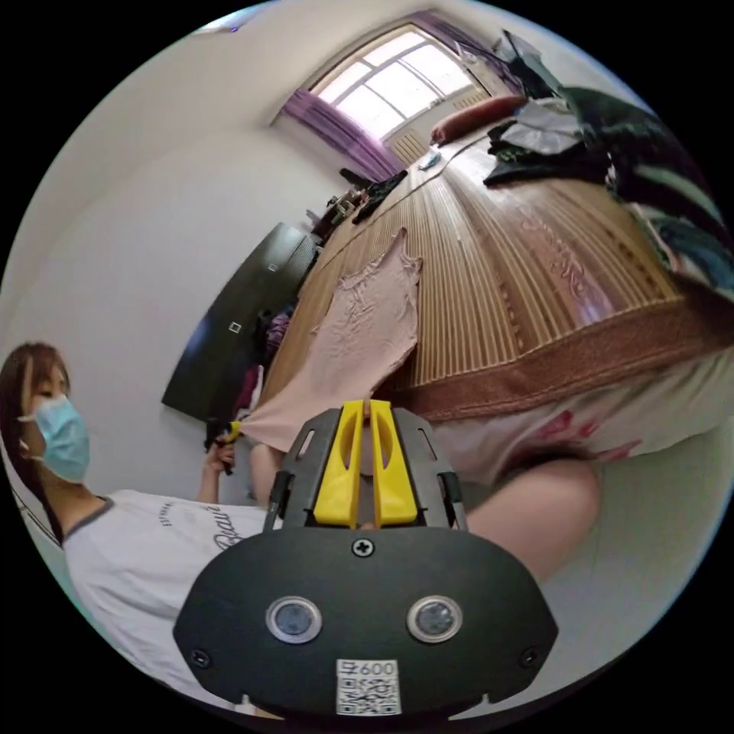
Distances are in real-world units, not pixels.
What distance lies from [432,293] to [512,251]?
0.645ft

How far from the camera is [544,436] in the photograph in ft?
0.689

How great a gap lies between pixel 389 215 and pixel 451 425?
1.106 meters

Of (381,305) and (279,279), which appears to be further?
(279,279)

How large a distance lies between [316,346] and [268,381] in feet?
1.801

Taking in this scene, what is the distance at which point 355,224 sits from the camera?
142.2 centimetres

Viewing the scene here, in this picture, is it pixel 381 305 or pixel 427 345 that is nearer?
pixel 427 345

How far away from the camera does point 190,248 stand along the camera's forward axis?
1516mm

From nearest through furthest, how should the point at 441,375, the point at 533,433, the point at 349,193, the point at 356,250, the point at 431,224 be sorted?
the point at 533,433 → the point at 441,375 → the point at 431,224 → the point at 356,250 → the point at 349,193

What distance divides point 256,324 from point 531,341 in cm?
170.1

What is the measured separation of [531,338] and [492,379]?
3.03 inches

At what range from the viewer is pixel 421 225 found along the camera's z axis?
0.640 metres

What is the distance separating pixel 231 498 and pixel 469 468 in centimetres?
194.0

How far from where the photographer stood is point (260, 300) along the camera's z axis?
187.0cm

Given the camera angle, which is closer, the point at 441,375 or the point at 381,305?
the point at 441,375

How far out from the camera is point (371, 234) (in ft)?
3.243

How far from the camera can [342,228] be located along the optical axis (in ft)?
6.108

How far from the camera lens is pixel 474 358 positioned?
30.1 centimetres

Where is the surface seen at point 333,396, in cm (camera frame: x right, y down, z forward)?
(-8.2, 4.7, 56.1)

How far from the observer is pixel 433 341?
15.17 inches

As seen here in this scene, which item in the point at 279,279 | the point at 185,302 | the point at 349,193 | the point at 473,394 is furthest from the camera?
the point at 349,193

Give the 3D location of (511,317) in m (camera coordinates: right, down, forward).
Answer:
(0.218, -0.090, 0.270)

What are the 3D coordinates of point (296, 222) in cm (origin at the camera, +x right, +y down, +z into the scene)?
(-92.3, -208.2, 236.6)
